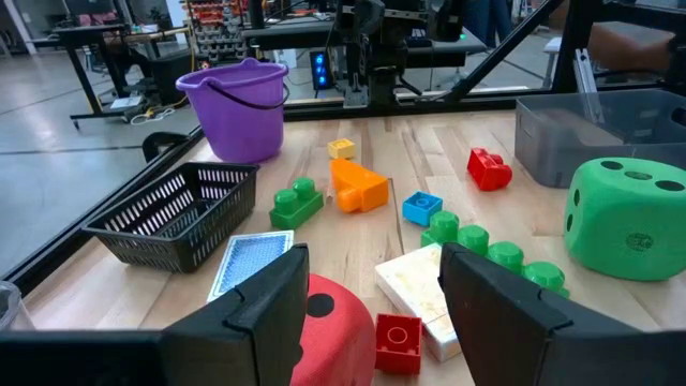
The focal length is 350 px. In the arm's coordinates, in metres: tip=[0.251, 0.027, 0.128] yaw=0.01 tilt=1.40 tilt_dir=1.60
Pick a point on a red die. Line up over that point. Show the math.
Red die: pixel (334, 342)
Spot straight below the gripper: below the picture
Offset right in the picture ≈ -0.023 m
Offset up in the picture ≈ 0.023 m
Picture right, in the arm's axes = (cos(yaw), sin(yaw)) = (cos(0.01), sin(0.01)) = (1.000, 0.010)
Picture up, in the arm's axes = (-sin(yaw), cos(yaw)) = (-0.010, 1.000)
Move = offset right × picture right + offset up × picture up = -0.023 × (1.000, 0.010) + 0.023 × (-0.010, 1.000) = (-0.023, 0.023) m
Target = tip + move = (0.251, 0.027) + (-0.023, 0.023) = (0.228, 0.050) m
Distance to move = √((-0.023)² + 0.023²) = 0.033 m
Lined up before the move (within 0.02 m)? 0.033 ≥ 0.02, so no
